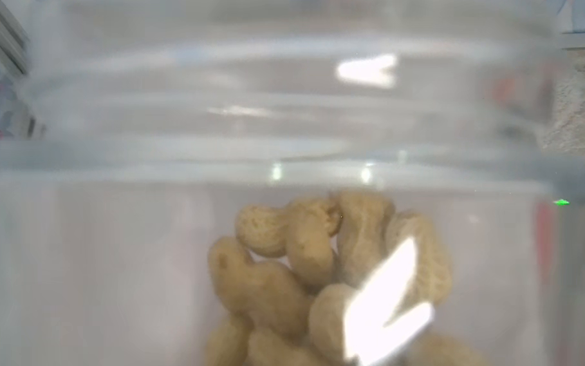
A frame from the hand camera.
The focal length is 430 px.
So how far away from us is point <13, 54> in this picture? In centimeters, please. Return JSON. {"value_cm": 55.7}
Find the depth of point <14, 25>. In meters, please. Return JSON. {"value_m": 0.543}
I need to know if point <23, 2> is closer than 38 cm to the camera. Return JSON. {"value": false}
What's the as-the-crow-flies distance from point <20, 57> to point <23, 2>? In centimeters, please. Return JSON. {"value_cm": 7.3}
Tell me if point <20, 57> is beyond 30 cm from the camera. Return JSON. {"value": true}
